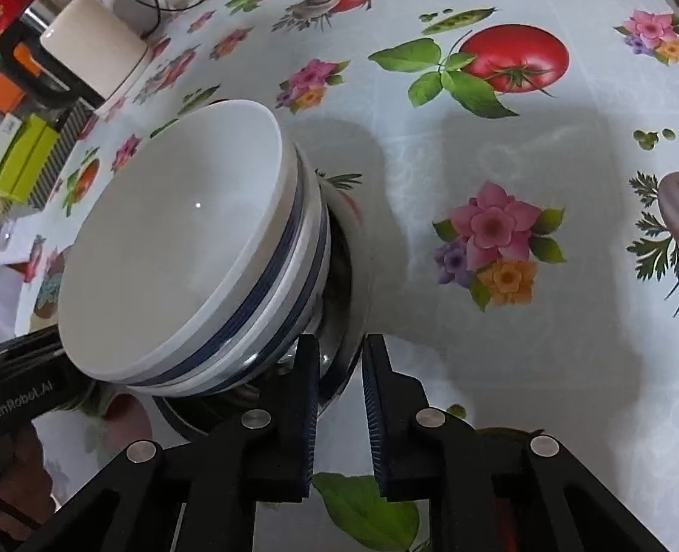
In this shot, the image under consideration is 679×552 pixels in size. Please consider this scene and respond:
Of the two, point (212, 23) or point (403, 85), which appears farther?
point (212, 23)

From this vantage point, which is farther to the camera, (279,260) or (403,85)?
(403,85)

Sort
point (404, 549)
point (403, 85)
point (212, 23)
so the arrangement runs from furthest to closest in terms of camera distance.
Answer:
point (212, 23), point (403, 85), point (404, 549)

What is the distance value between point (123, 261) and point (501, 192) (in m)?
0.171

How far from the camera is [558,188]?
0.141 meters

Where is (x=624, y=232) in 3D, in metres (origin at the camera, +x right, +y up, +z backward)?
(0.119, 0.016, -0.122)

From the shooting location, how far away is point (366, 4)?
0.252m

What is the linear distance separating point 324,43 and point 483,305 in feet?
0.770

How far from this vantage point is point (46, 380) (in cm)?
10.3

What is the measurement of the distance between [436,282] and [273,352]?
7.8cm

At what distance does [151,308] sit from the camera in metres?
0.149

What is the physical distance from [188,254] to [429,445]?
0.128 metres

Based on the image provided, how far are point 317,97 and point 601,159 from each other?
18.1 cm

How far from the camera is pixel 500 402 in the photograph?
12.8 centimetres

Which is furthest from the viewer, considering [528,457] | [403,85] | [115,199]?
[403,85]

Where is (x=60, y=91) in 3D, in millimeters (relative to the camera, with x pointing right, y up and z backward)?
(-403, 257, -375)

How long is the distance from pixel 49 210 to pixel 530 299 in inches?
24.45

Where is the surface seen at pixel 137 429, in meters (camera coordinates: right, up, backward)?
(-0.135, -0.106, -0.210)

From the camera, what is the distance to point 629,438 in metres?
0.098

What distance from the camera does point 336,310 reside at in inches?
5.36

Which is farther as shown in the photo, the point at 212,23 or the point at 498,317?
the point at 212,23

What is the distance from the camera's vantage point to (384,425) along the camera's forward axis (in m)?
0.080

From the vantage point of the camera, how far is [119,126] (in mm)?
400
